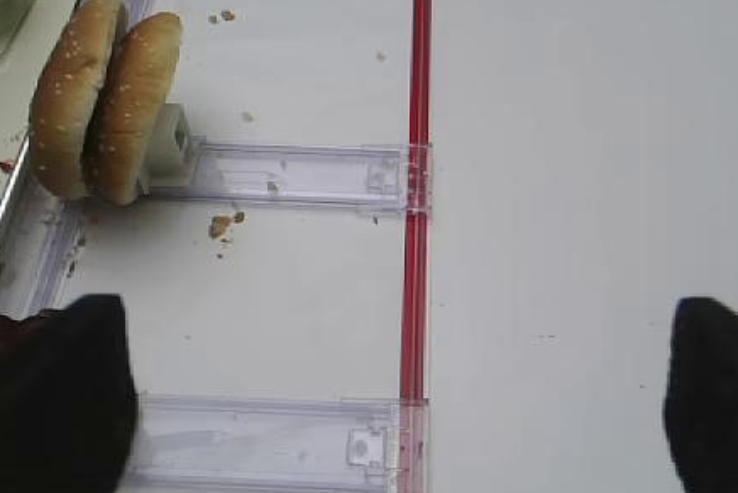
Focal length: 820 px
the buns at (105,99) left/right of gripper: left
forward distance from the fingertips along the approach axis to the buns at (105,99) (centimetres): 22.2
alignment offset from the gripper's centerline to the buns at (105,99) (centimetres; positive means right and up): [-11.9, -3.8]
